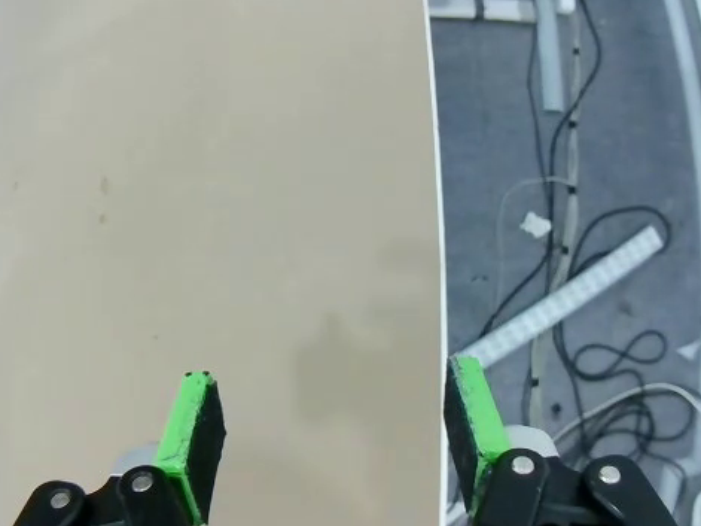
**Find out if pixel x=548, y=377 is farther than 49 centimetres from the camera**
Yep.

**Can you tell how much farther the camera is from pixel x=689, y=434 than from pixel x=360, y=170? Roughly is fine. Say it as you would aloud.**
Eighty-six centimetres.

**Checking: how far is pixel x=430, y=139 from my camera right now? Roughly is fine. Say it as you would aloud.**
Thirty-four centimetres.

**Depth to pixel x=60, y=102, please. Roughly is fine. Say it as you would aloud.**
Thirty-four centimetres.

